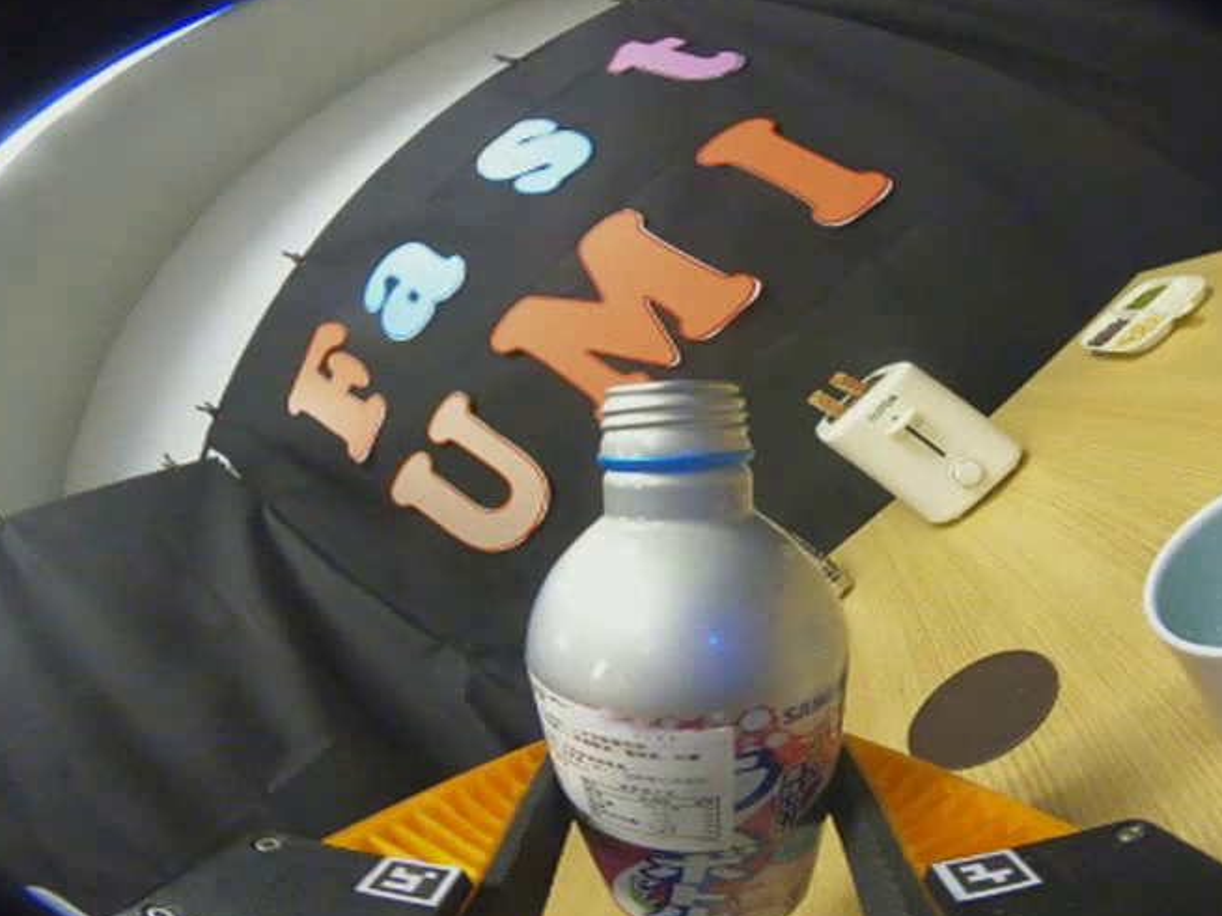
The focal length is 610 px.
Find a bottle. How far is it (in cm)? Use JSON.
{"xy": [687, 678], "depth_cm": 9.4}
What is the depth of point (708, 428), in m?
0.101
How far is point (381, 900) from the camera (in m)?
0.064
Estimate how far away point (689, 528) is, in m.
0.103
